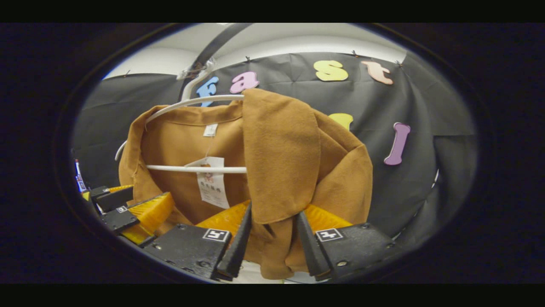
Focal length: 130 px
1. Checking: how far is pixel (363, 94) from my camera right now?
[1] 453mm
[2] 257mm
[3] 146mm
[1]
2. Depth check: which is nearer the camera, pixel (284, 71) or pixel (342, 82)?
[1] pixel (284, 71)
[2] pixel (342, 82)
[2]
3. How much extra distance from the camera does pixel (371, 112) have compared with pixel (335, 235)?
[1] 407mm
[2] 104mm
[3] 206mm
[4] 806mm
[1]
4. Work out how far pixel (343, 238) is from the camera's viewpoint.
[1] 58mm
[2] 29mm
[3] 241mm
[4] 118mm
[1]
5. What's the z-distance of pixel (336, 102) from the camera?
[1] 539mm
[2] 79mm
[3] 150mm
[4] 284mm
[1]
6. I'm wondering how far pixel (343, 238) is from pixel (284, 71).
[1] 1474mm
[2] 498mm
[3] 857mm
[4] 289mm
[3]
